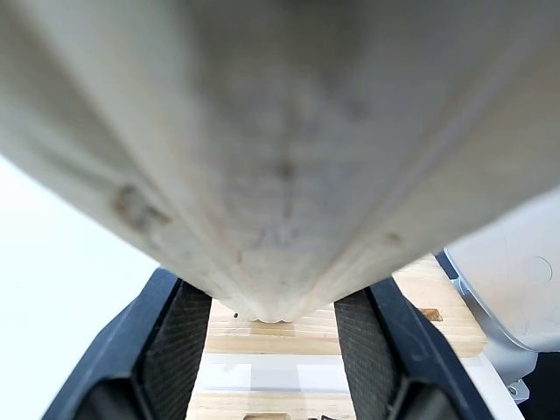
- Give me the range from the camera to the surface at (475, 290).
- 26.2 cm
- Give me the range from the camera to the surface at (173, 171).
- 4.7 cm
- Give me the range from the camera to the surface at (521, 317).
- 22.7 cm
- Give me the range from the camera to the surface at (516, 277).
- 22.7 cm
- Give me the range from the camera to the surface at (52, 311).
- 22.0 cm
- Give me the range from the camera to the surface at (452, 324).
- 23.5 cm
